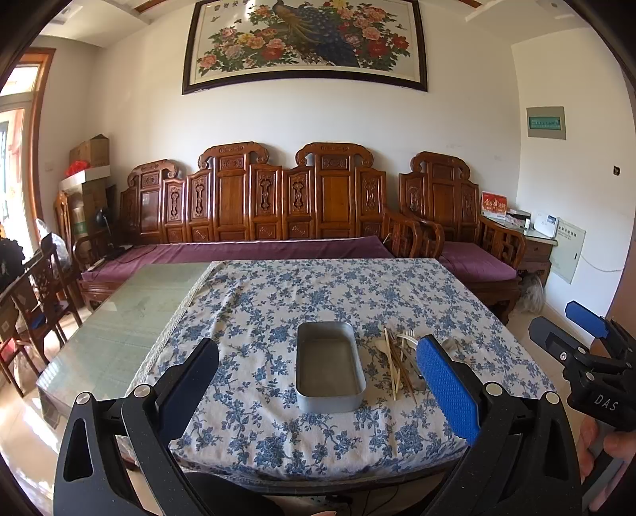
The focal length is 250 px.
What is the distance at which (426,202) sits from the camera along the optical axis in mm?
1592

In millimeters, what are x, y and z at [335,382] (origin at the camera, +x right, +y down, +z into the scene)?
(36, 226, 455)

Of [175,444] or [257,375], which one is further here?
[257,375]

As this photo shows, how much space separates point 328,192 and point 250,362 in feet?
4.311

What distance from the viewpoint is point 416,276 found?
2.895 ft

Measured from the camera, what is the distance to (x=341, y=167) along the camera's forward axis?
154.0 centimetres

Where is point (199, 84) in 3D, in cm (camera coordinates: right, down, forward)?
(-86.7, -136.8, 125.0)

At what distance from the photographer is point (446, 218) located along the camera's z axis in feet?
5.296

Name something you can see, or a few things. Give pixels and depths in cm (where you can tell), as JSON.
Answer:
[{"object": "glass-topped table", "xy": [119, 317]}, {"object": "empty grey metal tin", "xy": [329, 401], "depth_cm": 36.7}]

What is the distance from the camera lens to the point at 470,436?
57 mm

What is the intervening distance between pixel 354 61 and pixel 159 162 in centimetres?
162.1

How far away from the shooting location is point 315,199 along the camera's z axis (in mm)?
1581

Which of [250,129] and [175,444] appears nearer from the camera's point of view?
[175,444]

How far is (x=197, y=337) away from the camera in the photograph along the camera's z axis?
1.827ft

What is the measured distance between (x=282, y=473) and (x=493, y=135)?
7.938ft

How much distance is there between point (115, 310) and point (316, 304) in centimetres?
70.1

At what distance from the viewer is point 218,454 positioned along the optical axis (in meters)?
0.291

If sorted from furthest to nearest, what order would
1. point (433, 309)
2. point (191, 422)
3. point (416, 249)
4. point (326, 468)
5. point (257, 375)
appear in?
1. point (416, 249)
2. point (433, 309)
3. point (257, 375)
4. point (191, 422)
5. point (326, 468)
